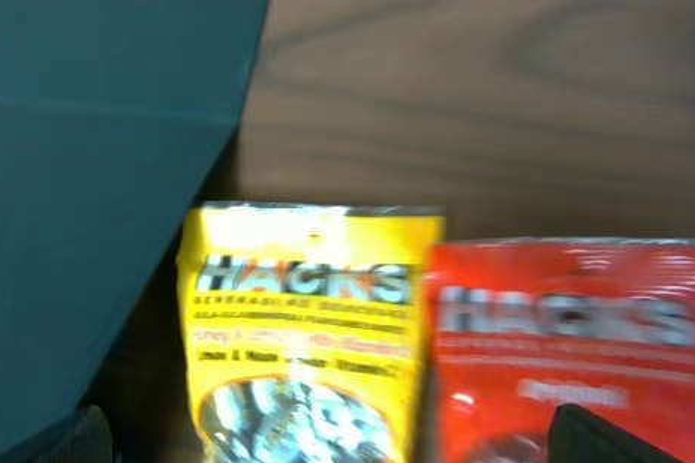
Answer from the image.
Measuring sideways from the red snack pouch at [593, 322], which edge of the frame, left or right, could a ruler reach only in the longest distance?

Left.

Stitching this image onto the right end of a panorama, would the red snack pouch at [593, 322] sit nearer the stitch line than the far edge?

No.

